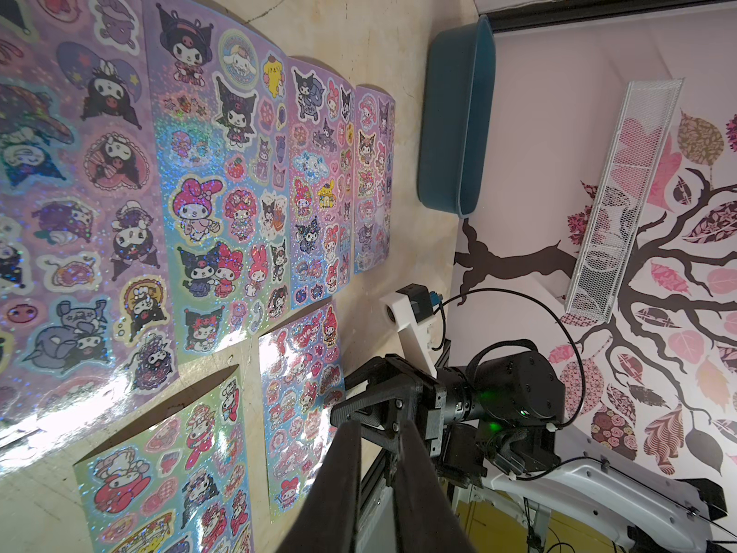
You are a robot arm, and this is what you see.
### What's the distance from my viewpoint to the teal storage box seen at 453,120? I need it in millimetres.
387 mm

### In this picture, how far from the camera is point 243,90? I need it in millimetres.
168 mm

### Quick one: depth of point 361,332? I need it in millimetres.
369 mm

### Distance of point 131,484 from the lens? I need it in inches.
6.3 in

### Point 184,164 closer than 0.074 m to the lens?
Nope

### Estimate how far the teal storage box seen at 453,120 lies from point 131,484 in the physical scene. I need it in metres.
0.430 m

